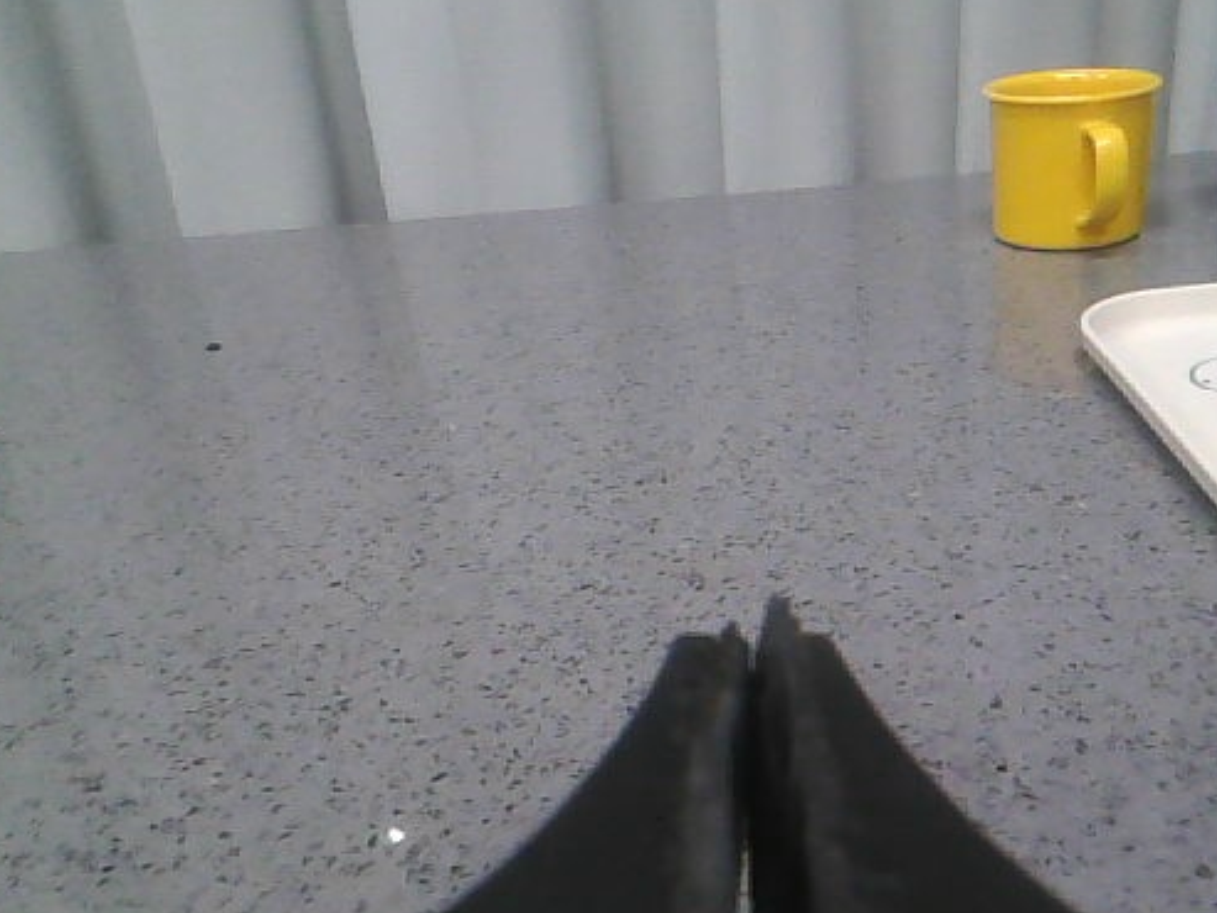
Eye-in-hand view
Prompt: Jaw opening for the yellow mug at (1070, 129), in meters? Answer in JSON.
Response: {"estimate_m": 0.068}

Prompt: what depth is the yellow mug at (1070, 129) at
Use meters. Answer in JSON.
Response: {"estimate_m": 0.524}

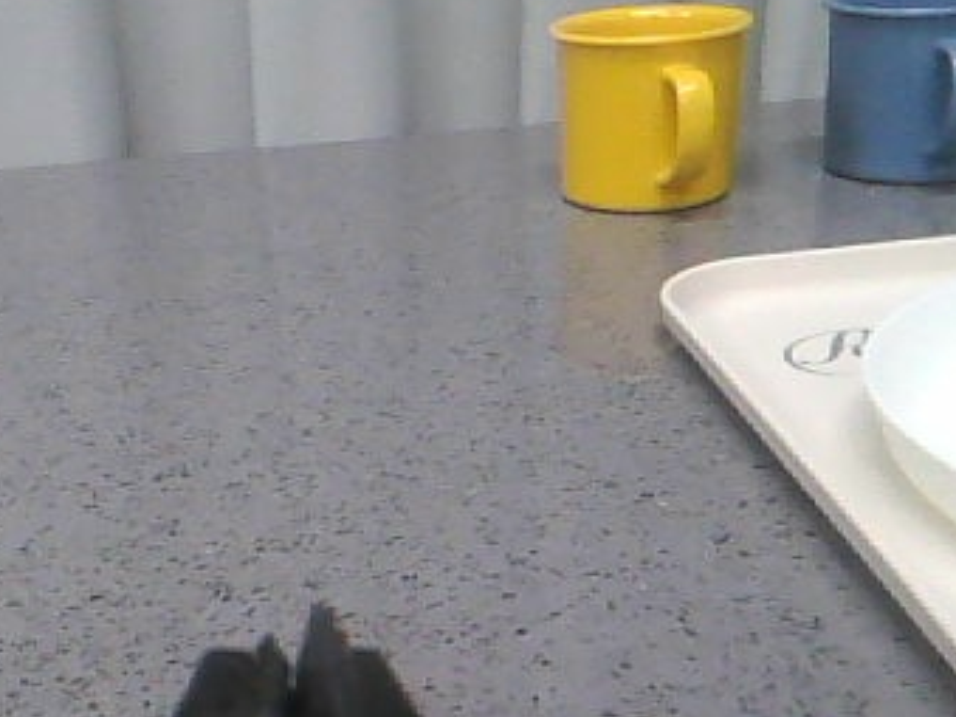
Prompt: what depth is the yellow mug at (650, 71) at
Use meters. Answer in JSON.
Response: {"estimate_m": 0.524}

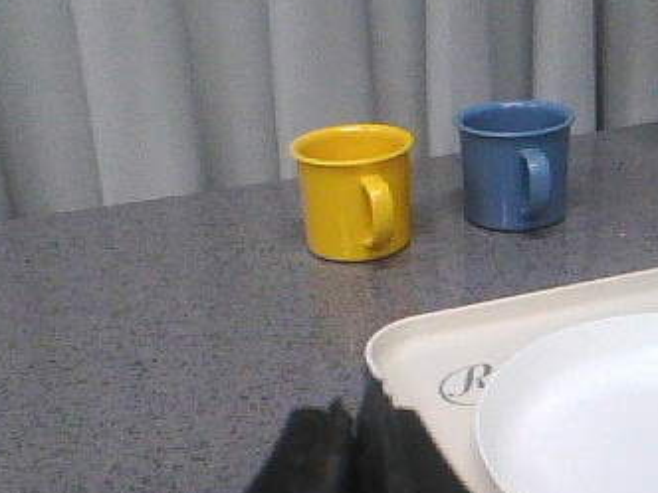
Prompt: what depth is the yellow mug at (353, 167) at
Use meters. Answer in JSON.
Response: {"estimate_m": 0.576}

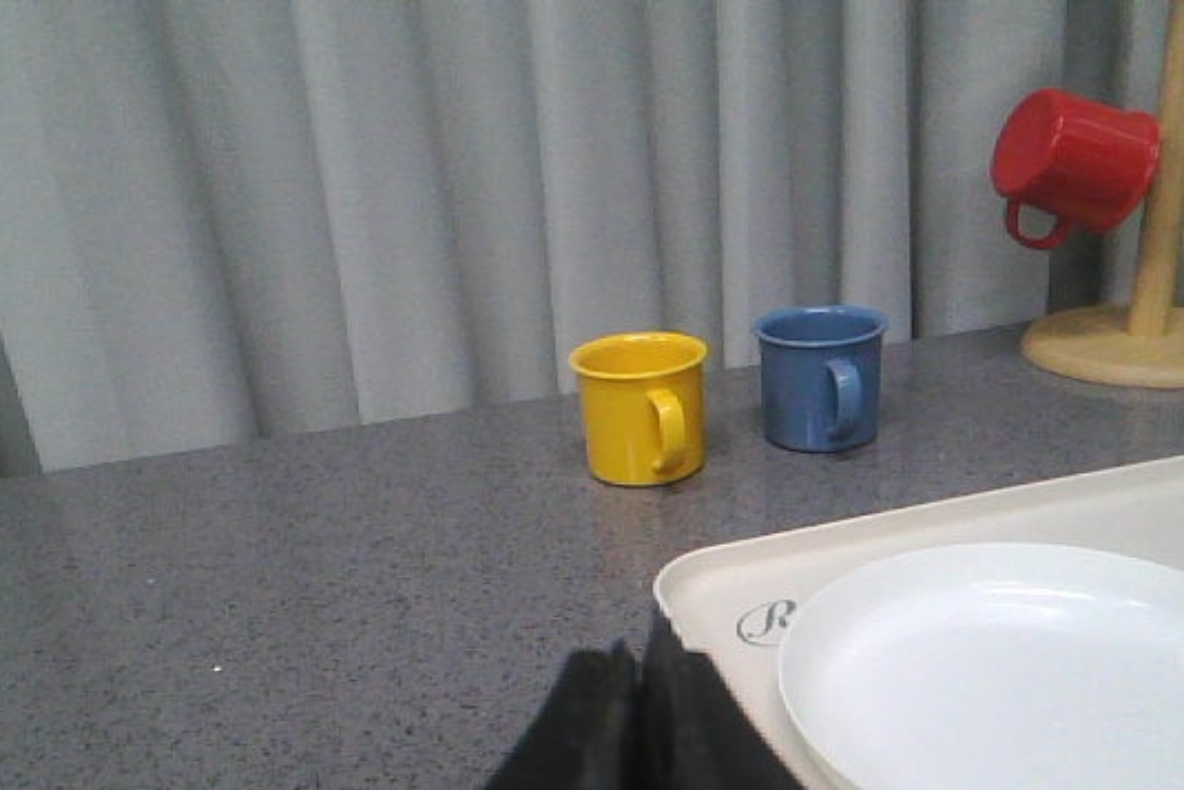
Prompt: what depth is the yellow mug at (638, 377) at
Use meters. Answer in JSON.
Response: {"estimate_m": 0.576}

